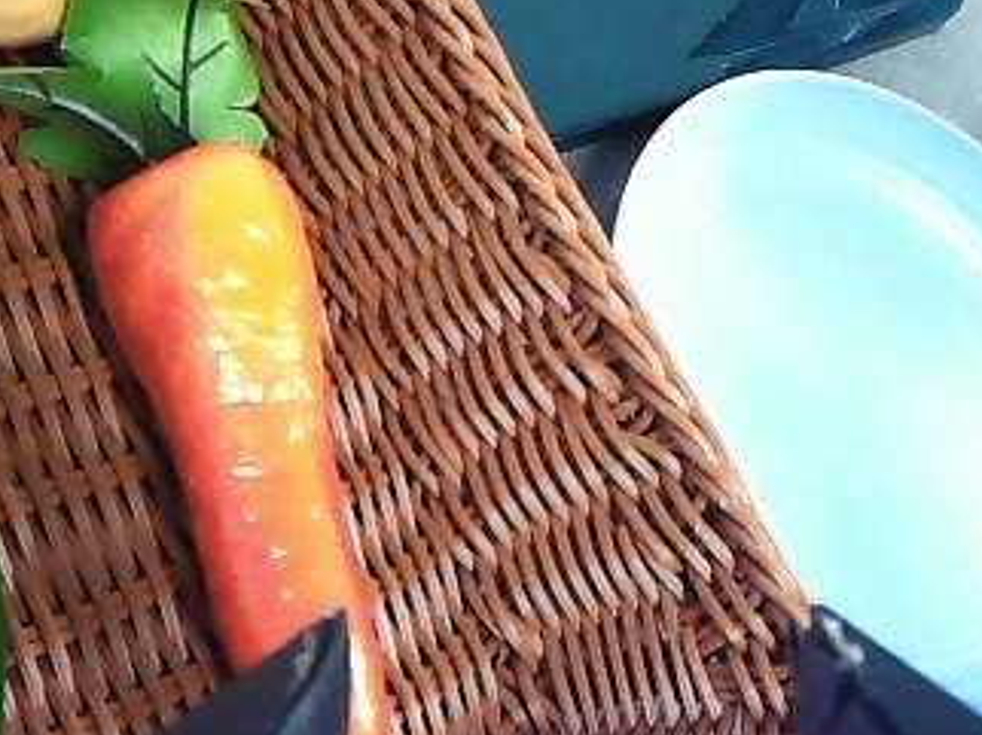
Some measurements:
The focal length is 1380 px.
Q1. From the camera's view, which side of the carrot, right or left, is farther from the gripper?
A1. Left.

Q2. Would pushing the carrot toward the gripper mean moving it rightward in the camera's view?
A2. Yes.

